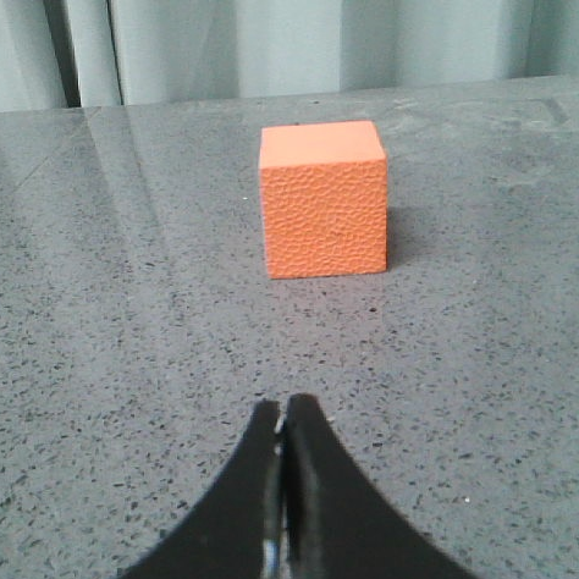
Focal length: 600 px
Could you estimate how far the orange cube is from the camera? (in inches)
11.0in
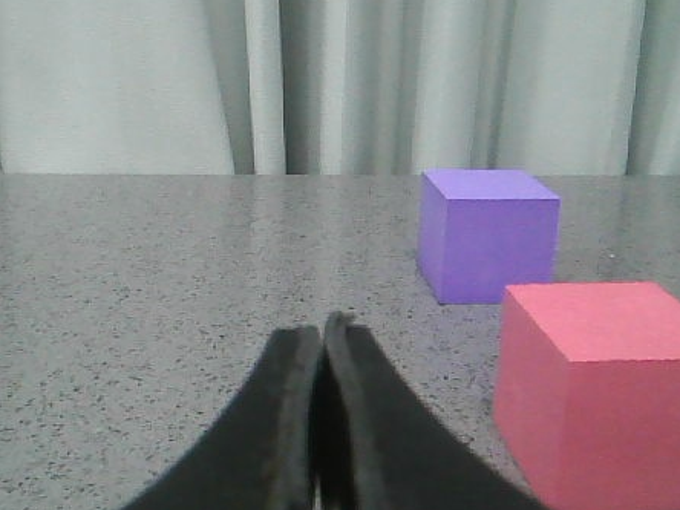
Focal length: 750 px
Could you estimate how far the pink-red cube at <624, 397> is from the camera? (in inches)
9.3in
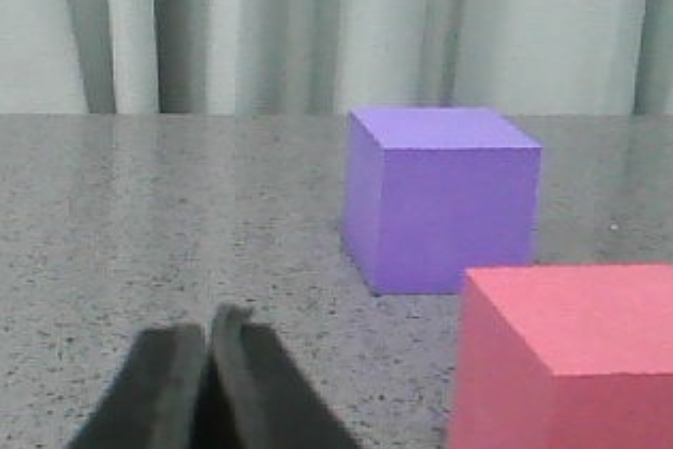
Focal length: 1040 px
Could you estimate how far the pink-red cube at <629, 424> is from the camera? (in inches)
9.3in
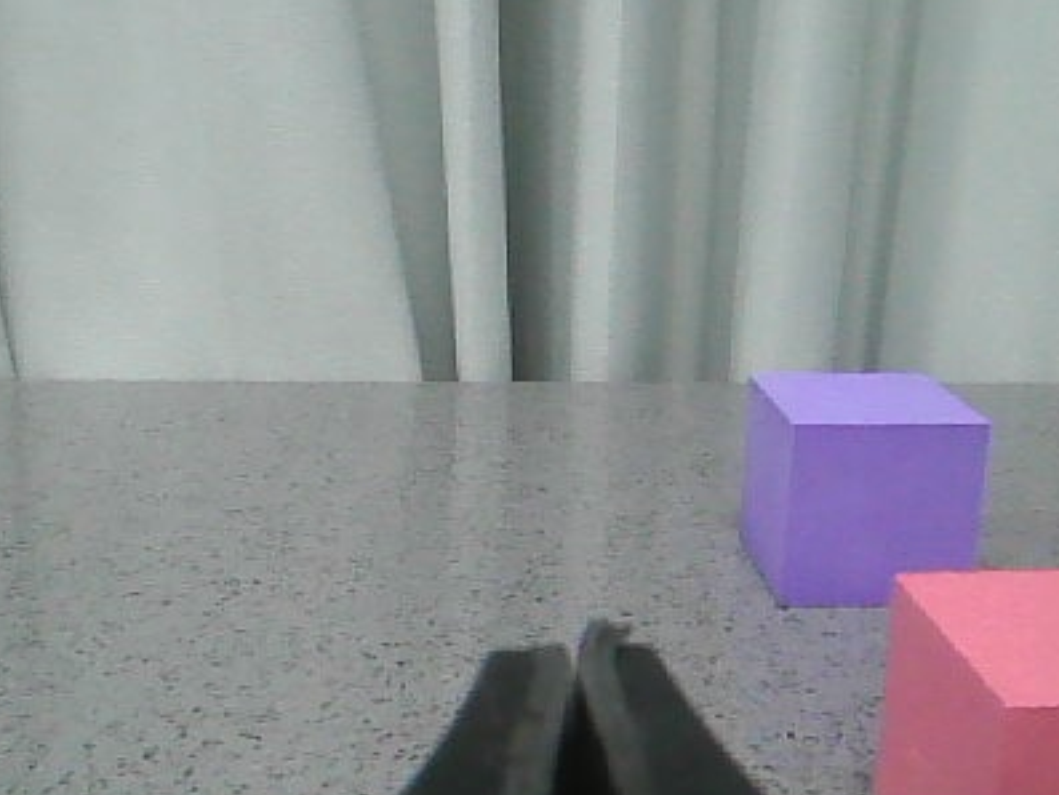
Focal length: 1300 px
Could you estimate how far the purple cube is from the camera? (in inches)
15.6in
